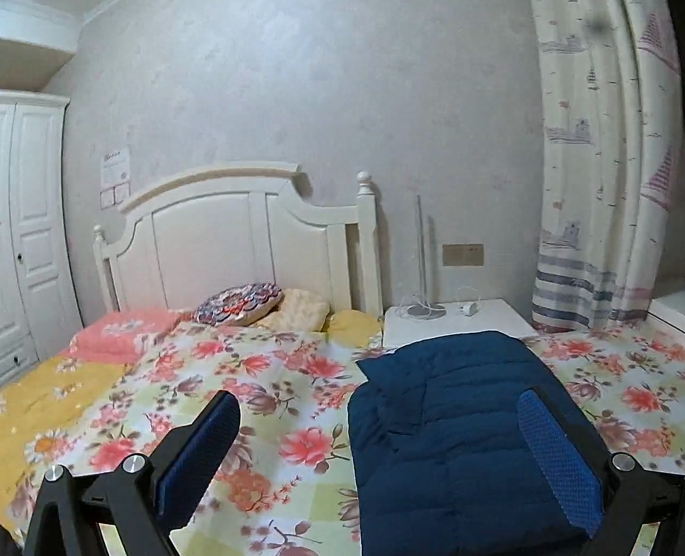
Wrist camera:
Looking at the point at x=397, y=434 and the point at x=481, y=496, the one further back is the point at x=397, y=434.
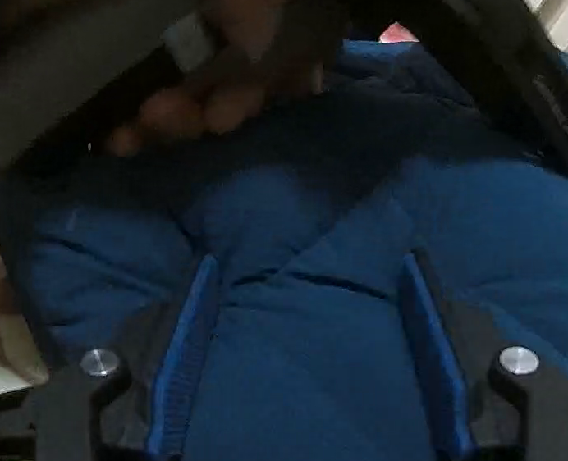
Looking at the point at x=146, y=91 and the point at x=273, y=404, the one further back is the point at x=146, y=91.
